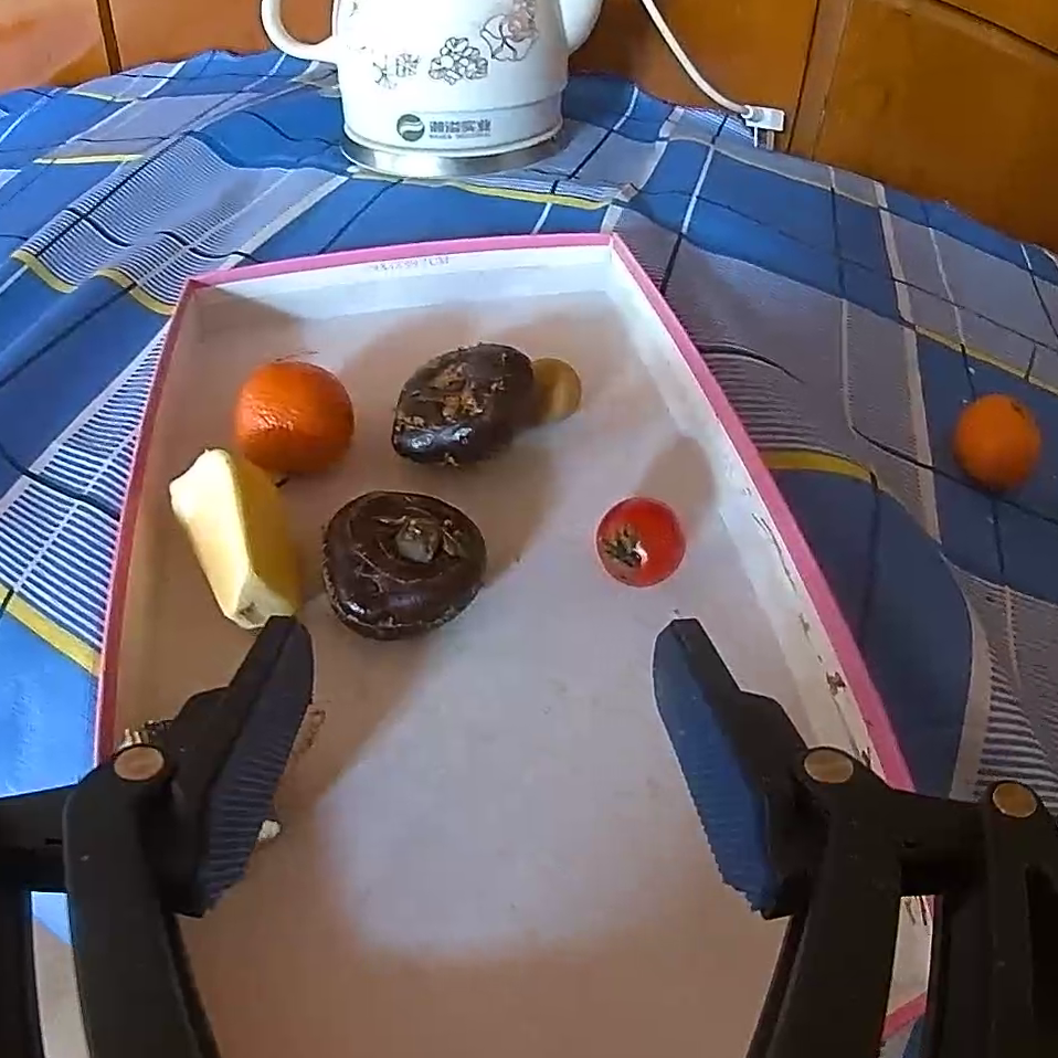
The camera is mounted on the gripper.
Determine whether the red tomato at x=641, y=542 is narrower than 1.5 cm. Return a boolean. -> False
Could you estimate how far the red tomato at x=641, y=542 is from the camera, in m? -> 0.183
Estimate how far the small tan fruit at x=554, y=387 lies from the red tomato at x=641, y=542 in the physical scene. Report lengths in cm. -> 6.9
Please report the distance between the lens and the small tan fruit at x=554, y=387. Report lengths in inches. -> 9.0
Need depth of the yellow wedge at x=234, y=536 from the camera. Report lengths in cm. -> 16.9
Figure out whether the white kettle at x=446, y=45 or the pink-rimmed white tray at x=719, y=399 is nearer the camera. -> pink-rimmed white tray
